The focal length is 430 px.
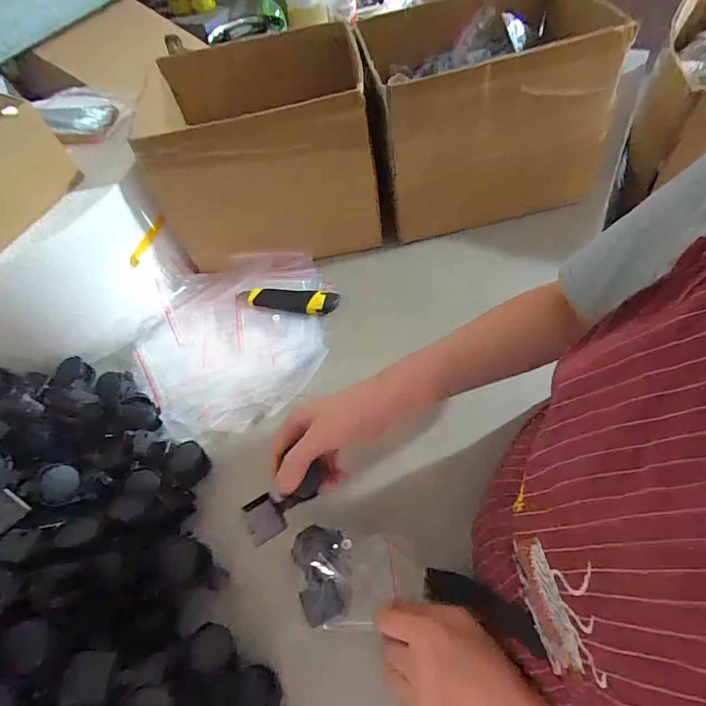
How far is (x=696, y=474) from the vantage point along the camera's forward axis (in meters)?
0.184

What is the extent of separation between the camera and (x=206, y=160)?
55.0cm

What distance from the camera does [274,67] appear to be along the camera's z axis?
2.419 feet

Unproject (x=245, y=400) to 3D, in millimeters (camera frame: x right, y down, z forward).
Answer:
(-145, 63, 576)

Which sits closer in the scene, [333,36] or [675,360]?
[675,360]

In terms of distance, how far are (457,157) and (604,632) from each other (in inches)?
21.92

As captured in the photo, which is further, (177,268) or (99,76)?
(99,76)

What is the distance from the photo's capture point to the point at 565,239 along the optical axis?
2.293ft

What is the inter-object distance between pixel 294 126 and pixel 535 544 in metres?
0.509

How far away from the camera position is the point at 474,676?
0.326 meters

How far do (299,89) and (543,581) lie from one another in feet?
2.831

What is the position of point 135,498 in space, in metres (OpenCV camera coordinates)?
(-0.241, 0.160, 0.476)

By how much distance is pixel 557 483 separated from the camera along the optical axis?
0.250 m

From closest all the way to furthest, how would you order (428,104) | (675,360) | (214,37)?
(675,360) → (428,104) → (214,37)

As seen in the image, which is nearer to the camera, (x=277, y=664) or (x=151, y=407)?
(x=277, y=664)

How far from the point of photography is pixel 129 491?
48.2 centimetres

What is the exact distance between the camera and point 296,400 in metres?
0.569

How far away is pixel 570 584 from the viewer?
0.237 metres

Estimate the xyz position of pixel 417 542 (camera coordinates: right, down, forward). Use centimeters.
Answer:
(6.4, 18.8, 43.1)

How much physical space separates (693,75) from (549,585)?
0.802 meters

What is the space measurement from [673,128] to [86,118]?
2.817 ft

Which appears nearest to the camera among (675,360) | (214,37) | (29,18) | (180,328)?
(675,360)

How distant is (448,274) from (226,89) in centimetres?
53.9
